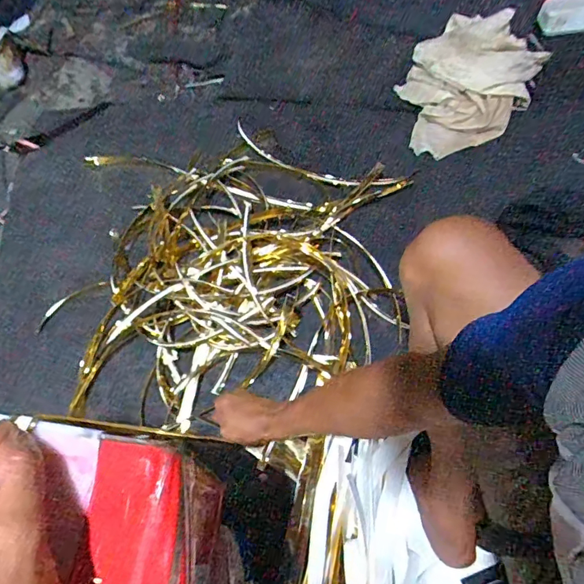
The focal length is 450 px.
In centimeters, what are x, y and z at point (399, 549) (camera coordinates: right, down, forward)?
(14.2, 34.1, 58.8)

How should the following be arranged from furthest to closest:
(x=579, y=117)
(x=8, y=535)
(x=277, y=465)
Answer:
(x=579, y=117), (x=277, y=465), (x=8, y=535)

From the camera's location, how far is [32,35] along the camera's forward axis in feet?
3.92

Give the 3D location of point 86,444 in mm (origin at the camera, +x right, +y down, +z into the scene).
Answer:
(-111, 83, 244)

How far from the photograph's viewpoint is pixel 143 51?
1.11m

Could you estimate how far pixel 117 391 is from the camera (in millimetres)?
701

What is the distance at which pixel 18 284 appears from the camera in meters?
0.83

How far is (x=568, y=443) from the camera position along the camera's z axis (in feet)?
0.87

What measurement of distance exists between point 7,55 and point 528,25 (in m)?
1.15

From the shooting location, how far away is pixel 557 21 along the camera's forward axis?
94.2 cm

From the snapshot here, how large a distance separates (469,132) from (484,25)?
8.19 inches

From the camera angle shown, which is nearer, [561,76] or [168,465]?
[168,465]

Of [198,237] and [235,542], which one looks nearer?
[235,542]

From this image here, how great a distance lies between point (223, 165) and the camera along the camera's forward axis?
0.86m

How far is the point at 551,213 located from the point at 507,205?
0.08 m

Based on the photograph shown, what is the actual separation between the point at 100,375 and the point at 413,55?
0.81m

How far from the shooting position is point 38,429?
247 millimetres

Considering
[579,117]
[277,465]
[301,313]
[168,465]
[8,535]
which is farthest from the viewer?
[579,117]

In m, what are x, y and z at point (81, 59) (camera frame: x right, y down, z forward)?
(-0.488, -0.539, 1.060)

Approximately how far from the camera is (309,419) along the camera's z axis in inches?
21.69

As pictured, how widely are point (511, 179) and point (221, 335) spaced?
0.64m

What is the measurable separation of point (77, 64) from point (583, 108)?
1.09 meters

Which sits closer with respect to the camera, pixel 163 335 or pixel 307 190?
pixel 163 335
